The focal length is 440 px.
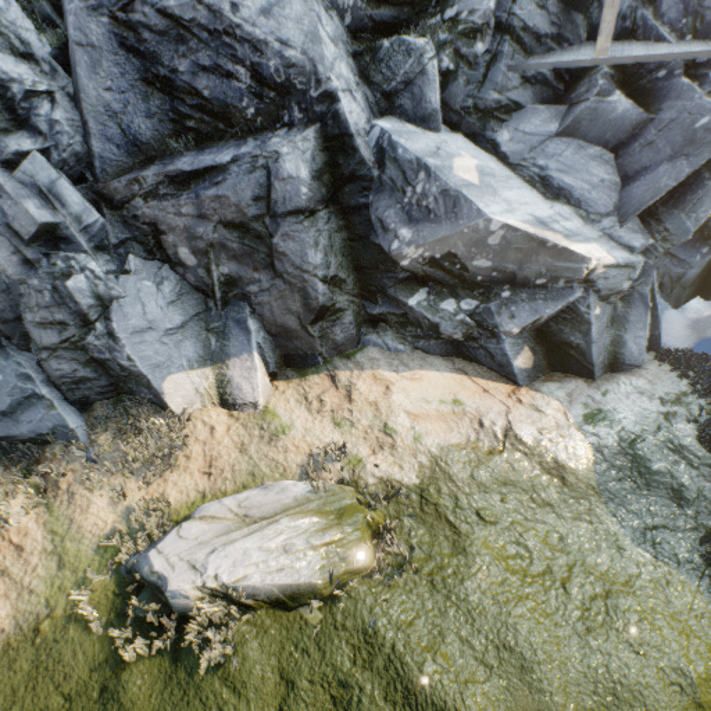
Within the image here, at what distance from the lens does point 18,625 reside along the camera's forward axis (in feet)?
22.3

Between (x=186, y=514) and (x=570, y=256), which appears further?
(x=570, y=256)

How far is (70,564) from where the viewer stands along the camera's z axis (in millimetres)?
7445

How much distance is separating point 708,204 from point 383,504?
9.17 metres

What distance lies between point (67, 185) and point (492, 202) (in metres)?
8.19

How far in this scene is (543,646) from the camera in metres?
6.33

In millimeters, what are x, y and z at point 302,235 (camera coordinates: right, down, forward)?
(-1058, -2319, 8803)

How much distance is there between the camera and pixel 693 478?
889 centimetres

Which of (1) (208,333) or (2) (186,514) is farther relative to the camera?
(1) (208,333)

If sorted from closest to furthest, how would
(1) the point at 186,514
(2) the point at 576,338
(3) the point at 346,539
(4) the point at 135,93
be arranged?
(3) the point at 346,539
(1) the point at 186,514
(4) the point at 135,93
(2) the point at 576,338

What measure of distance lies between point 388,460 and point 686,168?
8.34m

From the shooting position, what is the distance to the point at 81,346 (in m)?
8.97

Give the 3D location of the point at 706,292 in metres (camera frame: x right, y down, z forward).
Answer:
(10.73, -1.89, 13.99)

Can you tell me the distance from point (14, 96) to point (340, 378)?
7.92 m

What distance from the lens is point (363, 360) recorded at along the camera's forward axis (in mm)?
10265

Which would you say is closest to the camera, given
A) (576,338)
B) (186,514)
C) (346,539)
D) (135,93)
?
(346,539)

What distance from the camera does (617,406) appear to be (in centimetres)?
1001

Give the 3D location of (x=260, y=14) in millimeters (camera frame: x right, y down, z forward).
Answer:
(-1717, -6069, 8286)

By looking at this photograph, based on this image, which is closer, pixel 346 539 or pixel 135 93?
pixel 346 539

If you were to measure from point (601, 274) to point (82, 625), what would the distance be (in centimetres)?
1200

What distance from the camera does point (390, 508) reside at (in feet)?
26.2

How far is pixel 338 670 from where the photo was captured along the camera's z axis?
607cm

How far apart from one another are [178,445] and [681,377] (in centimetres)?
1206
